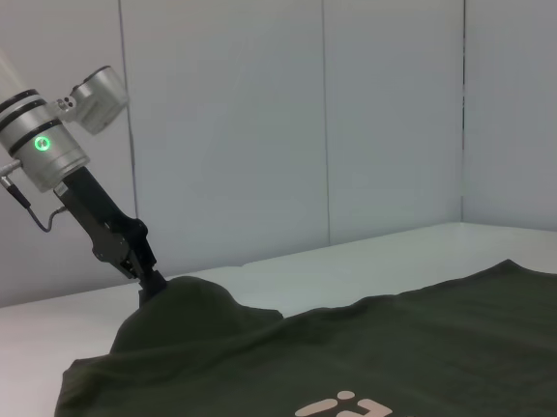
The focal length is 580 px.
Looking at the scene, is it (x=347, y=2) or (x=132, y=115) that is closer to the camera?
(x=132, y=115)

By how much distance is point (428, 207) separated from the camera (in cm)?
129.8

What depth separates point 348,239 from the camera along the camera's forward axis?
46.36 inches

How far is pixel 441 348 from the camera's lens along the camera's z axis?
547 millimetres

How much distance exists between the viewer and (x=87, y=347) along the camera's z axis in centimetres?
61.5

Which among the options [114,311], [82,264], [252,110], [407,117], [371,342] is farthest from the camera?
[407,117]

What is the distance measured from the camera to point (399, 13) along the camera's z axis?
1.20 metres

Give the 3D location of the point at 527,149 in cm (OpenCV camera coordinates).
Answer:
(50.9, -12.2, 119.4)

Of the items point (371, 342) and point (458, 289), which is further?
point (458, 289)

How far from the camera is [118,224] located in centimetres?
62.6

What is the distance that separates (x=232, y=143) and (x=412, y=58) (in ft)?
1.54

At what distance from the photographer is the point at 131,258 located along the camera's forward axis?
63.3 cm

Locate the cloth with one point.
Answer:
[190,303]

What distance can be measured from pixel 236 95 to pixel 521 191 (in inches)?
24.96

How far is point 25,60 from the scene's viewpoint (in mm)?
820

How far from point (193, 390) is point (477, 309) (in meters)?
0.35

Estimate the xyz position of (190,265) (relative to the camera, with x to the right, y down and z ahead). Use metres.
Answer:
(-0.146, 0.095, 0.974)

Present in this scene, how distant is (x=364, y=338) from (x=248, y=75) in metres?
0.58
